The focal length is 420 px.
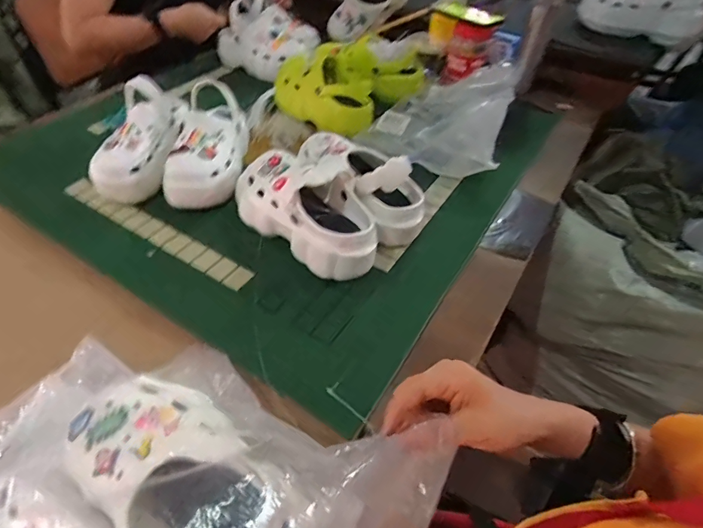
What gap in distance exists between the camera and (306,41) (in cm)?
118.3

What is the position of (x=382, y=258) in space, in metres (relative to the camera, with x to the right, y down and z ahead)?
(0.046, -0.008, 0.639)

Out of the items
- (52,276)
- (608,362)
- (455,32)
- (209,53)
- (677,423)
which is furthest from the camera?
(209,53)

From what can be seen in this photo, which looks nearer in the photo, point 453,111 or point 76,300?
point 76,300

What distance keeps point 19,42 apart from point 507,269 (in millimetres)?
1477

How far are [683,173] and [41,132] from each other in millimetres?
1672

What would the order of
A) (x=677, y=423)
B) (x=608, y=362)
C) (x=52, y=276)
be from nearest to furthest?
(x=677, y=423) < (x=52, y=276) < (x=608, y=362)

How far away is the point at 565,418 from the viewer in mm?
329

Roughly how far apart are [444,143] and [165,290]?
0.540 m

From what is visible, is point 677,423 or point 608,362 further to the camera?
point 608,362

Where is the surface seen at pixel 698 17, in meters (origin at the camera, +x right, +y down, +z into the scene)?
(0.886, -0.631, 1.136)

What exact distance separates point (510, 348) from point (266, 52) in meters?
0.922

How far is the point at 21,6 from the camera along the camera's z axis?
51.21 inches

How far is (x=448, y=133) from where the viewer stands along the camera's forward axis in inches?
30.90

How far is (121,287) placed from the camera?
56.1cm

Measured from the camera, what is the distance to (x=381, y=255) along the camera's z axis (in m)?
0.639

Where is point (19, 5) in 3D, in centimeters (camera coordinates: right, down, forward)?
(-107.8, -83.9, 129.7)

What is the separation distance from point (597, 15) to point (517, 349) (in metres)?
0.919

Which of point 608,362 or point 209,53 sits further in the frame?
point 209,53

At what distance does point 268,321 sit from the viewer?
53.4 cm

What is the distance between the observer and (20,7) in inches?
51.28

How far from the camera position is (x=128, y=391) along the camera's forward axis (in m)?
0.390

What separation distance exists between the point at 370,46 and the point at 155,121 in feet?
1.730
